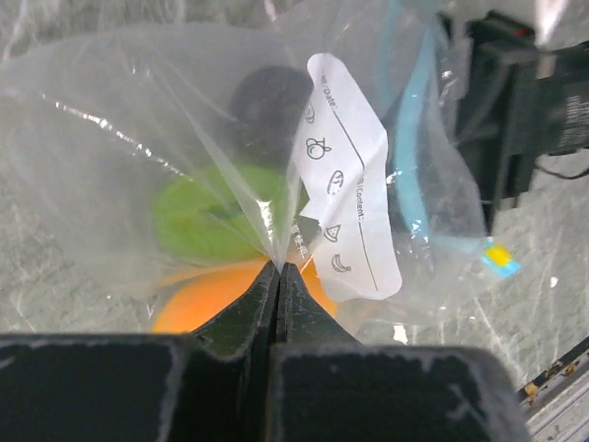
- pixel 438,213 depth value: 9.0 in.
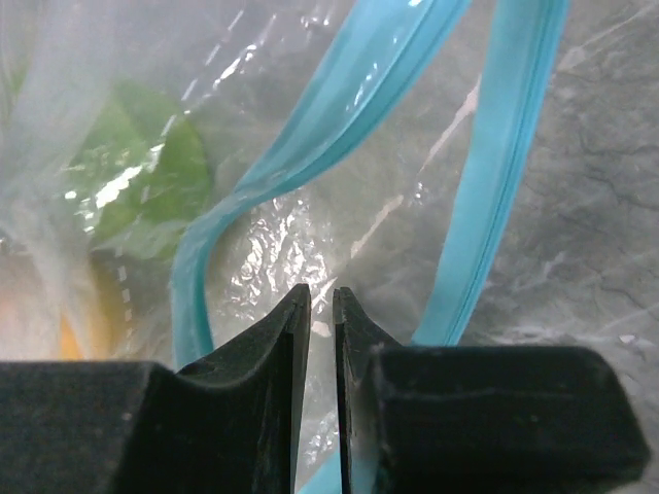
- pixel 445,179 depth value: 5.5 in.
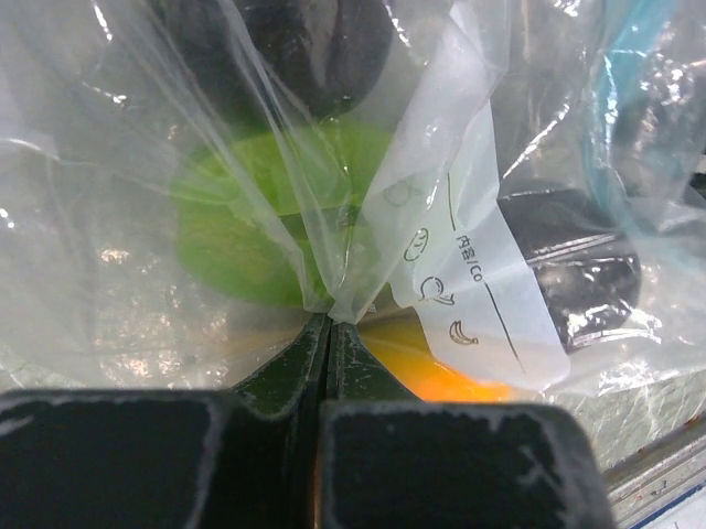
- pixel 55,204 depth value: 5.3 in.
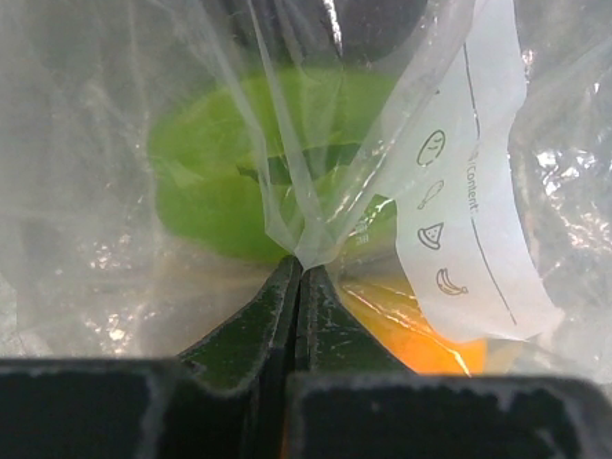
- pixel 459,211 depth value: 6.0 in.
